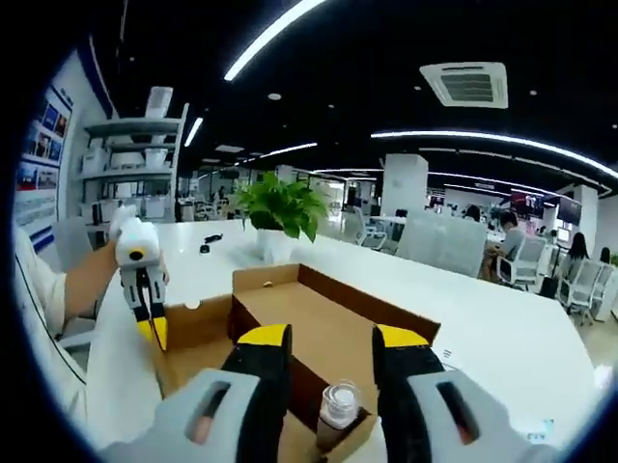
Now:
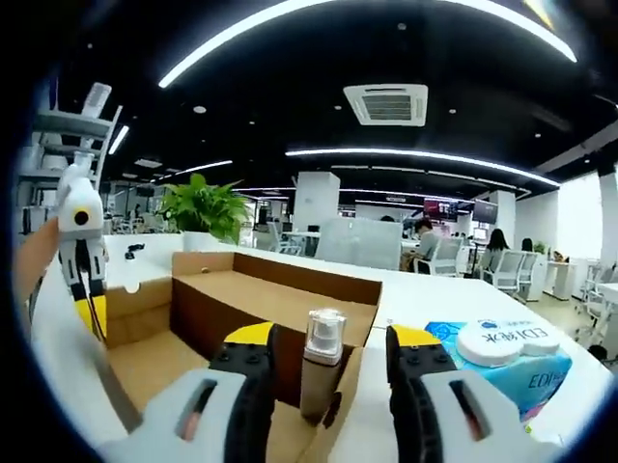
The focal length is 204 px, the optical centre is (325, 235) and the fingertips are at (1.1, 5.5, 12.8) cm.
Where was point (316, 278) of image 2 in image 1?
[371, 304]
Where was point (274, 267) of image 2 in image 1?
[334, 286]
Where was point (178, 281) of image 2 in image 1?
[236, 299]
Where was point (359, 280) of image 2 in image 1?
[413, 315]
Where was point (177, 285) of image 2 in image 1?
[236, 301]
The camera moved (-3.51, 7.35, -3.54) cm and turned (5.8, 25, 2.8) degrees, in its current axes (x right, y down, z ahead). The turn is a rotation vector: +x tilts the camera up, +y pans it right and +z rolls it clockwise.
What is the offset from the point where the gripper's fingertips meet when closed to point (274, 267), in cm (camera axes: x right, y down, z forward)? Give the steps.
Same point in image 1: (334, 286)
Lens distortion: small
Without the rotation = (334, 286) rotated by (-5.8, -25, -2.8) degrees = (243, 316)
Shift in y = 316 - 267 = 49 px
Pixels from centre = 316 - 235 = 81 px
Depth = (focal length * move down - pixels from centre * move ahead) / shift = (204 * 7.35 - 81 * (-3.54)) / 49 = (1499.4 - (-286.74)) / 49 = 1786.14 / 49 = 36.5 cm
Right of the camera: about -9.4 cm
Down from the camera: about 6.0 cm
From the fingertips = (right, down, depth) - fingertips = (-9.4, 6.0, 36.5) - (1.1, 5.5, 12.8) = (-10.5, 0.5, 23.7) cm
If I closed now, would that point be between the fingertips? no
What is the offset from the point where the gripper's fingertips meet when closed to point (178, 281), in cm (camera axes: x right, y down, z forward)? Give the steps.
Same point in image 1: (236, 299)
Lens distortion: too large to triangulate
Estimated depth: about 23.9 cm
Right of the camera: about -22.0 cm
Down from the camera: about 6.8 cm
From the fingertips = (right, down, depth) - fingertips = (-22.0, 6.8, 23.9) - (1.1, 5.5, 12.8) = (-23.1, 1.3, 11.1) cm
If I closed now, would that point be between the fingertips? no
